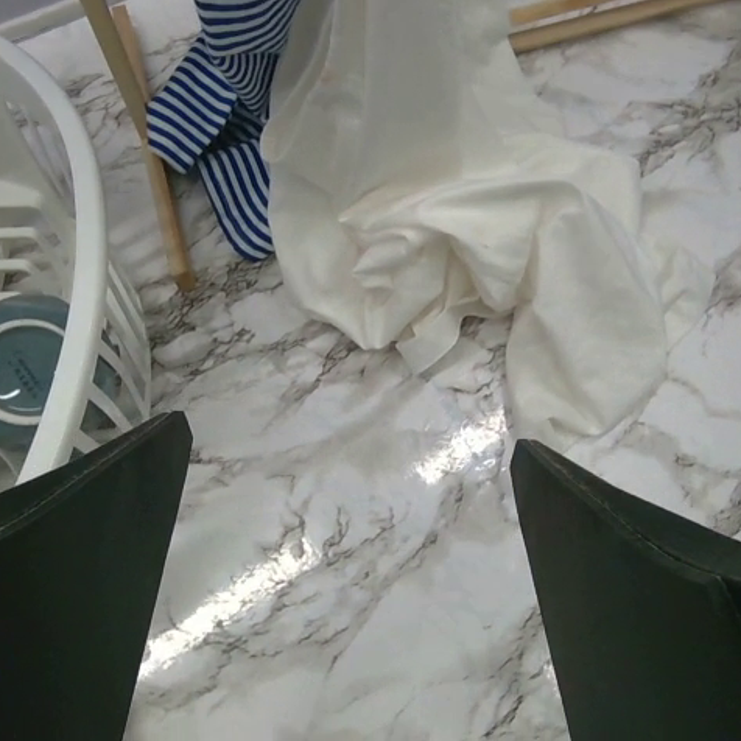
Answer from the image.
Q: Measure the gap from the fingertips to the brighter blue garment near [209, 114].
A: 0.365 m.
